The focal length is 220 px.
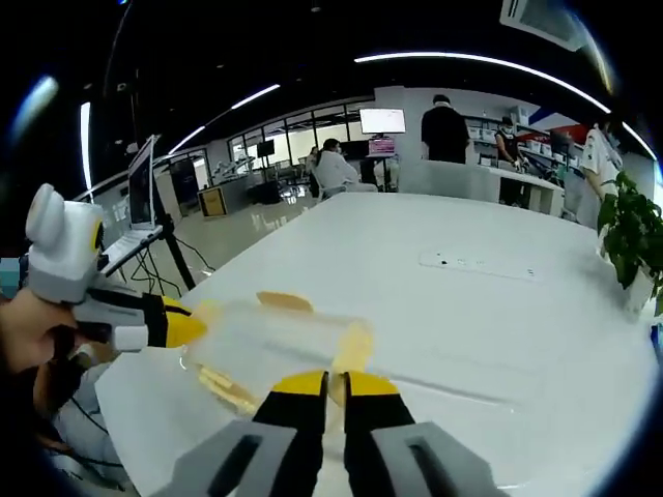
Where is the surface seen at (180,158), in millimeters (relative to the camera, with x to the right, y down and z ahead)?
(-4058, -2825, 4262)

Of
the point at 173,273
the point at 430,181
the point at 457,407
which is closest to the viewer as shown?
the point at 457,407

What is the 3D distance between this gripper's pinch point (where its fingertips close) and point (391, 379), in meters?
0.122

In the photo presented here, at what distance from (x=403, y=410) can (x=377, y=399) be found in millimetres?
13

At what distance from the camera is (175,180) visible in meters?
4.188

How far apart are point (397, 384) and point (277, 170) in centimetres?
486.8

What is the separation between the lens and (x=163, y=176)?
393.5 cm

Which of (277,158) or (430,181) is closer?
(430,181)

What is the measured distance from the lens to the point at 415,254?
0.441 m

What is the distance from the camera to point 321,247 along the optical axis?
1.711 ft

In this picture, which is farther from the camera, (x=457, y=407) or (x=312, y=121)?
(x=312, y=121)

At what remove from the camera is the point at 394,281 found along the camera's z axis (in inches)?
14.59

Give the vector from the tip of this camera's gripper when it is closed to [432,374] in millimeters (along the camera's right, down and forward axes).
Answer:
(101, 69, 78)

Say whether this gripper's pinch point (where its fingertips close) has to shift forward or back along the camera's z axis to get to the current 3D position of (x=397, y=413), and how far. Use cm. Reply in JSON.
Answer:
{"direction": "back", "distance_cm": 6.0}

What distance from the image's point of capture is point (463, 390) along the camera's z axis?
0.576 ft

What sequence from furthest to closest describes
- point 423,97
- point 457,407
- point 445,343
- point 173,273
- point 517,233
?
point 423,97 > point 173,273 > point 517,233 > point 445,343 > point 457,407

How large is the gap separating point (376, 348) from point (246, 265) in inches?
14.63

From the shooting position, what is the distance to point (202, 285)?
0.445 metres

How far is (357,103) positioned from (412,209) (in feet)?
14.535

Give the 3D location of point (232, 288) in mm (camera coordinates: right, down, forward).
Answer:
(-207, 49, 416)

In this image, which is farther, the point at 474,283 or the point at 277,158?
the point at 277,158

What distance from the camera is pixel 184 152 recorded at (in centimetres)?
426.8

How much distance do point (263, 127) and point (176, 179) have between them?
260.4 centimetres

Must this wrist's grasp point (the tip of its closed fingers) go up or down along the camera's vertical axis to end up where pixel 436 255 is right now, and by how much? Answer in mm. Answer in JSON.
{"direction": "up", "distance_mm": 75}

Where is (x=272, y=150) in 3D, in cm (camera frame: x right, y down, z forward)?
(-112.1, -213.6, 357.5)

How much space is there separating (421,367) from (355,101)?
198.29 inches

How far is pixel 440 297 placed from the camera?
0.313 meters
